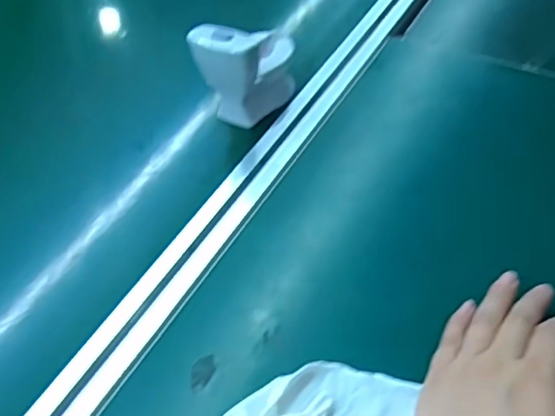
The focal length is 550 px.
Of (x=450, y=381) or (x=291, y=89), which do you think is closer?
(x=450, y=381)

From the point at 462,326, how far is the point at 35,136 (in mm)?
1444

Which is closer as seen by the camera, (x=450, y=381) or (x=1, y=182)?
(x=450, y=381)

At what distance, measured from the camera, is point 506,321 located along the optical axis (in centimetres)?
34.3

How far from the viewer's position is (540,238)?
3.045 ft

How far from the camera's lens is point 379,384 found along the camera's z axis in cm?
35.9

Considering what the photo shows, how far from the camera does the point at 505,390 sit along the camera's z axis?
29.8 centimetres

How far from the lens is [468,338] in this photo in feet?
1.13

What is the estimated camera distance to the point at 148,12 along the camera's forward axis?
5.498 feet

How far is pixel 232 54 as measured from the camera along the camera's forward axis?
481 millimetres

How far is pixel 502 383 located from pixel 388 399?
78 mm

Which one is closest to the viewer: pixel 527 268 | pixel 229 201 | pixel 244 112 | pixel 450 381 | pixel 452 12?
pixel 450 381

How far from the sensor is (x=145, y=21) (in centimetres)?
167.8

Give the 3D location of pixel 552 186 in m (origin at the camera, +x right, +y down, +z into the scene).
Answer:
(0.455, -0.036, 0.911)

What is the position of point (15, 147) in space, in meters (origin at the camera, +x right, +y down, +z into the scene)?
(-0.723, -0.167, 1.520)

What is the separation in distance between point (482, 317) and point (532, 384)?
0.06 metres

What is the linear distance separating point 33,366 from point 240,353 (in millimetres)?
328

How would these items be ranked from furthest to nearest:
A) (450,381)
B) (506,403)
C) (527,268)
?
(527,268), (450,381), (506,403)

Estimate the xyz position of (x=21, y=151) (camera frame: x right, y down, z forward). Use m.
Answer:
(-0.712, -0.157, 1.528)

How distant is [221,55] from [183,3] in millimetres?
1346

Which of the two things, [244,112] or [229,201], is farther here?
[244,112]

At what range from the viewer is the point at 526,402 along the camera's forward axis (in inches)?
11.43

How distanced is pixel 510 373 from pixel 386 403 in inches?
3.22
